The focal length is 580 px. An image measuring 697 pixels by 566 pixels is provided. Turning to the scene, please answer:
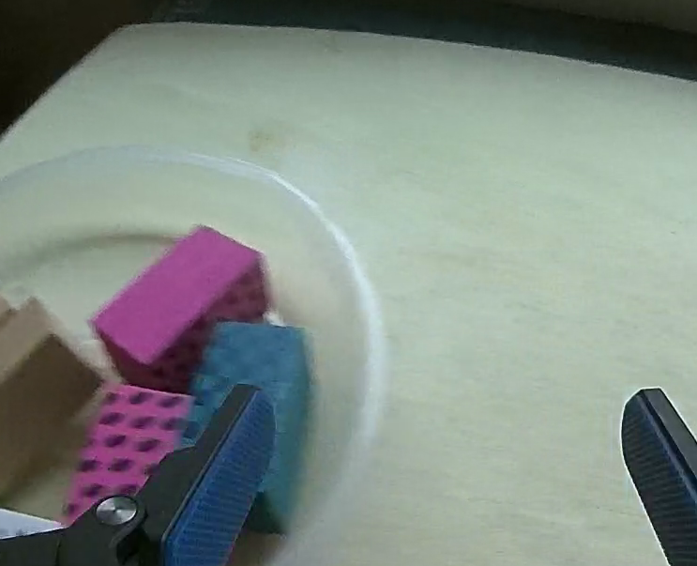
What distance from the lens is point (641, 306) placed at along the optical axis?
0.224 metres

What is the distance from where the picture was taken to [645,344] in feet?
0.689

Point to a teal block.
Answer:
(265,374)

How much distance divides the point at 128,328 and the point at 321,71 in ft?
0.798

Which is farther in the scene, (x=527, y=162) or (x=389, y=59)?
(x=389, y=59)

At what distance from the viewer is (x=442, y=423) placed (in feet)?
0.627

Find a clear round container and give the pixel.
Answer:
(351,280)

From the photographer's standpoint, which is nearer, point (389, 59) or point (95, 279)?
point (95, 279)

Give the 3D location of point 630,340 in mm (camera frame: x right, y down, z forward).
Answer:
(112, 25, 212)

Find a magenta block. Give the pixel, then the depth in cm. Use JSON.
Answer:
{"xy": [179, 298], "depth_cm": 19.1}

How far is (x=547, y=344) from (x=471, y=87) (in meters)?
0.203

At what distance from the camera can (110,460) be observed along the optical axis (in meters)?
0.153

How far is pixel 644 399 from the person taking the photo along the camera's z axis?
98mm

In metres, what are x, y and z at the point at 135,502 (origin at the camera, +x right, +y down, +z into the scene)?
(-0.034, 0.034, 0.081)

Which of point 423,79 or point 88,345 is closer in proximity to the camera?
point 88,345

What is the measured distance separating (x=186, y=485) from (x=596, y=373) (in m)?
0.166

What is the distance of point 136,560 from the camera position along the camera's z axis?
7.4 centimetres

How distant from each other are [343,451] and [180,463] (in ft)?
0.320

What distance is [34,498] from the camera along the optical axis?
16.9cm

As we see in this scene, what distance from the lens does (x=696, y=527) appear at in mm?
70
